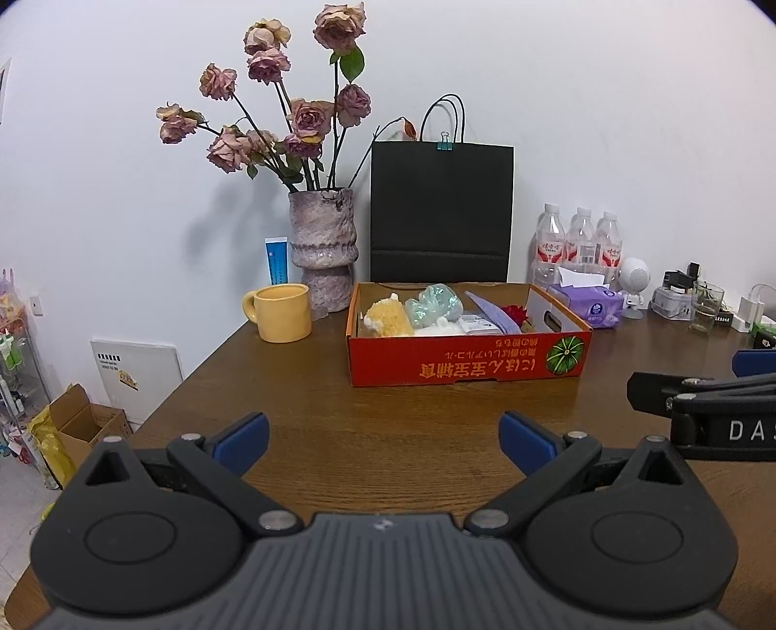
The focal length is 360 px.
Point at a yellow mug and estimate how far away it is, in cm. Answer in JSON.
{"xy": [283, 312], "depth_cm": 56.1}
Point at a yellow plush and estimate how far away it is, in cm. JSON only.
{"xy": [388, 317], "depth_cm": 46.0}
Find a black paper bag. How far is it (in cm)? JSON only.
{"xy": [442, 213], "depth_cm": 60.9}
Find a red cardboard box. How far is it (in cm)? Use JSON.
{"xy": [466, 369], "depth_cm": 44.6}
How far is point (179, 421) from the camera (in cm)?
37.3
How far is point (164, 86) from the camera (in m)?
0.643
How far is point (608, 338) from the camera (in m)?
0.577
